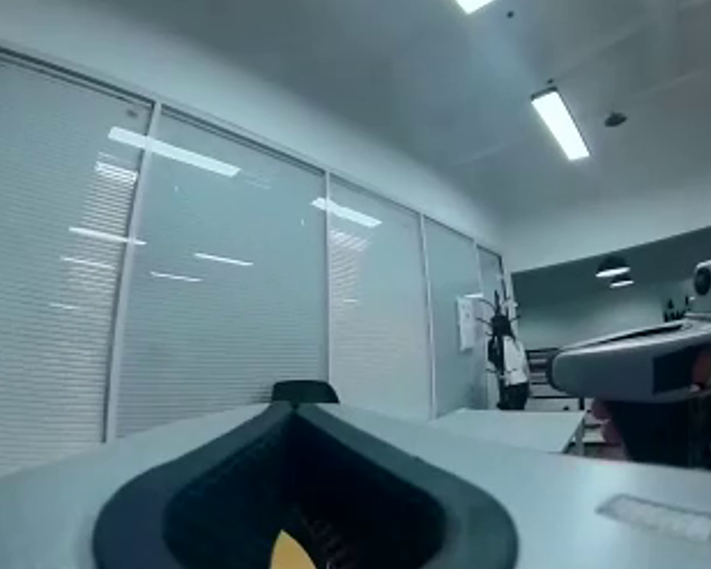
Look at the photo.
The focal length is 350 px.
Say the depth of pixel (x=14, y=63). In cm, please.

81.1cm

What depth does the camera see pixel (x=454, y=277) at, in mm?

3224mm

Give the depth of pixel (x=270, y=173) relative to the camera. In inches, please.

70.7in

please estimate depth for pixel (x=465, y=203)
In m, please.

3.710m

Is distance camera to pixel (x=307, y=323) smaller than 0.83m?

no

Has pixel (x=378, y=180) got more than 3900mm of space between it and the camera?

no

